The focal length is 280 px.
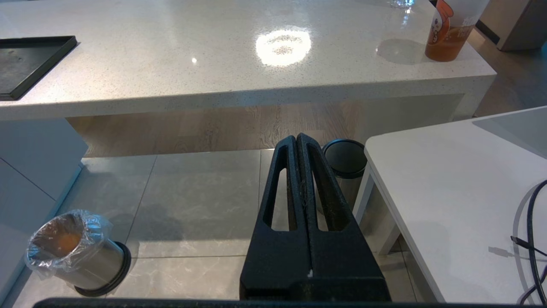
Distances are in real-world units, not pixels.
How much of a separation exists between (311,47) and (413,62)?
0.206 metres

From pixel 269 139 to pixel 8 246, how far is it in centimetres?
121.2

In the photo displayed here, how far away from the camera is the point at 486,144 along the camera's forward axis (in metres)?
0.500

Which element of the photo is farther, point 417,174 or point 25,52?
point 25,52

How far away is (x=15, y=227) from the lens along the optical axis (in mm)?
1073

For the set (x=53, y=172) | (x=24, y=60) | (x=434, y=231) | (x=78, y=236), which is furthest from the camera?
(x=53, y=172)

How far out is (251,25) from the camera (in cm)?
67.8

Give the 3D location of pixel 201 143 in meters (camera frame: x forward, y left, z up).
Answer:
(1.565, 0.422, 0.076)

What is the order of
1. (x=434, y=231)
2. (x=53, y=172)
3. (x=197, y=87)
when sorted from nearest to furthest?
(x=434, y=231) < (x=197, y=87) < (x=53, y=172)

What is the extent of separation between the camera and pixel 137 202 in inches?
52.44

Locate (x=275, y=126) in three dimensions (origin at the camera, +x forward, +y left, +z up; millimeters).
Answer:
(1620, -6, 177)

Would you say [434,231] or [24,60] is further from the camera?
[24,60]

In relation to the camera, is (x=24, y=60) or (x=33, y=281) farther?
(x=33, y=281)

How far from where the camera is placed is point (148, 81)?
1.794 ft

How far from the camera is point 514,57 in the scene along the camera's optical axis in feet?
6.451

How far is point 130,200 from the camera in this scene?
134.2 centimetres

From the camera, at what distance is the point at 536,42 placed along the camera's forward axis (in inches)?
77.61

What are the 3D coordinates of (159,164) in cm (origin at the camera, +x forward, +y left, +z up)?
(147.8, 62.6, -4.5)

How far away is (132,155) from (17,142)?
514 millimetres

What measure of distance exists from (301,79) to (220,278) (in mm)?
890

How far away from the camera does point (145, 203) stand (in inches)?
52.20

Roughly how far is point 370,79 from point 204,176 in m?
1.087

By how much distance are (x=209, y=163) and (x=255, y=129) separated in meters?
0.341
